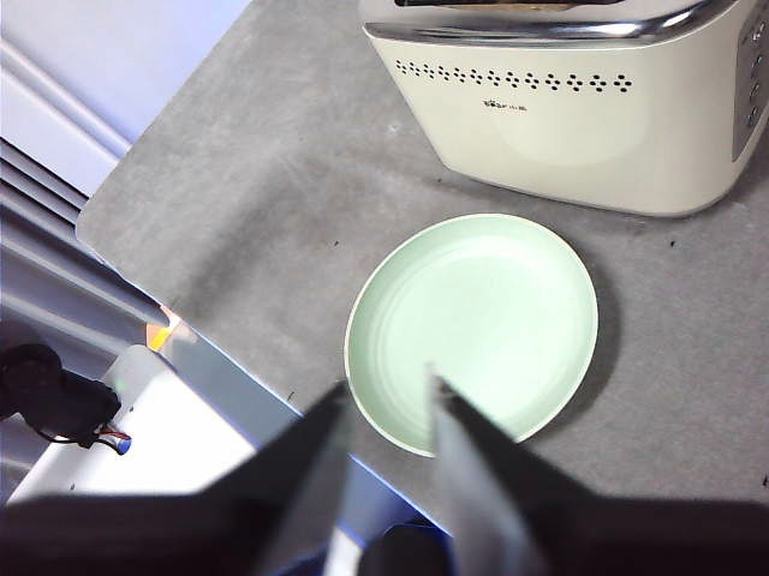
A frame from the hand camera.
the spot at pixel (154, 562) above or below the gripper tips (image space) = Below.
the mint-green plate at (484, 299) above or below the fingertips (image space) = Above.
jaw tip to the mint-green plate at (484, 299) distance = 30.3 cm.
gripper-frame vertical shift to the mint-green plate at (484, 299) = 9.2 cm down.
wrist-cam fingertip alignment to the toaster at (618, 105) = 12.7 cm right / 5.7 cm up.
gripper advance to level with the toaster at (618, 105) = 20.7 cm.
